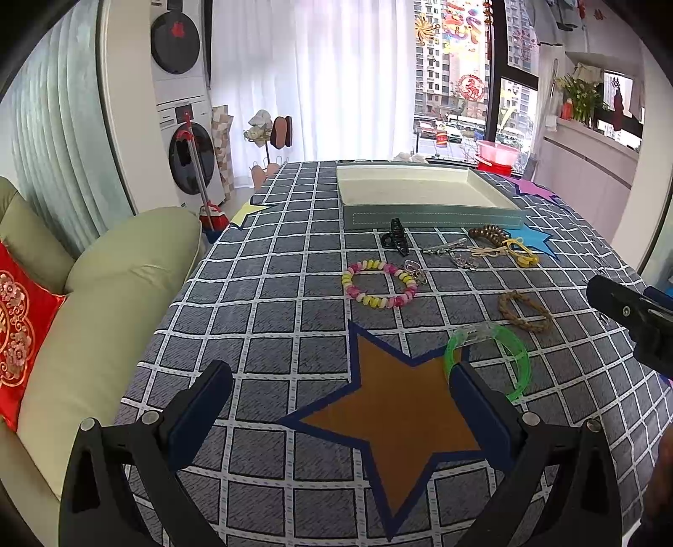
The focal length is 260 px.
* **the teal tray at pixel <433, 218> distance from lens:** 32 cm
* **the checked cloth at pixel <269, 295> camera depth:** 25 cm
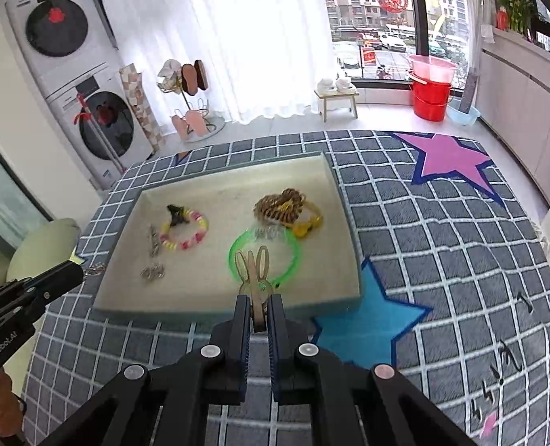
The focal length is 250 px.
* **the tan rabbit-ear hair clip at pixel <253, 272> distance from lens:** 14 cm
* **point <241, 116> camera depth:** 182 cm
